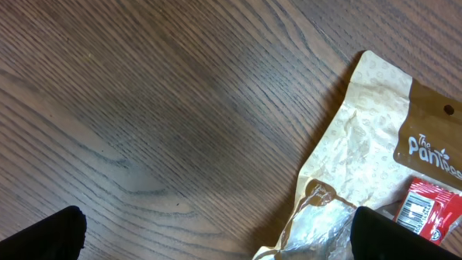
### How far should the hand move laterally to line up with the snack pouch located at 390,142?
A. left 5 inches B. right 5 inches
B

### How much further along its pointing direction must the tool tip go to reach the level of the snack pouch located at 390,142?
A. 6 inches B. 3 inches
B

